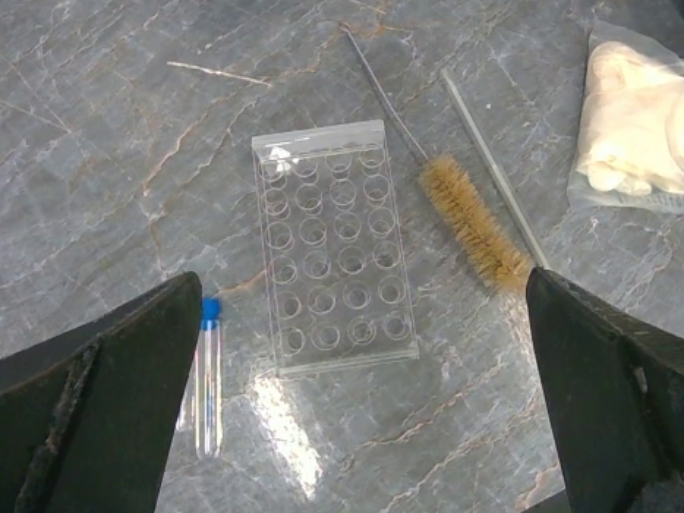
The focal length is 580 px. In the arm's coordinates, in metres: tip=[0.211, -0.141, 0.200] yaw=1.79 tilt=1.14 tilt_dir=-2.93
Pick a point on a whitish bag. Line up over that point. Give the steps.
Whitish bag: at (656, 109)
Where the gripper would land: (366, 332)
Error right in the picture ≈ 0.173 m
Error up in the picture ≈ 0.126 m
Picture right, in the arm's axes = (cos(yaw), sin(yaw)) = (cos(1.79), sin(1.79)) = (-0.217, 0.976)
Picture up, in the arm's axes = (-sin(yaw), cos(yaw)) = (-0.976, -0.217)
Move = error right × picture right + error up × picture up = 0.173 × (-0.217, 0.976) + 0.126 × (-0.976, -0.217) = (-0.161, 0.142) m
New position = tip + move = (0.211, -0.141) + (-0.161, 0.142) = (0.050, 0.001) m
Distance to move = √((-0.161)² + 0.142²) = 0.215 m
Lined up before the move (within 0.02 m)? 0.215 ≥ 0.02, so no
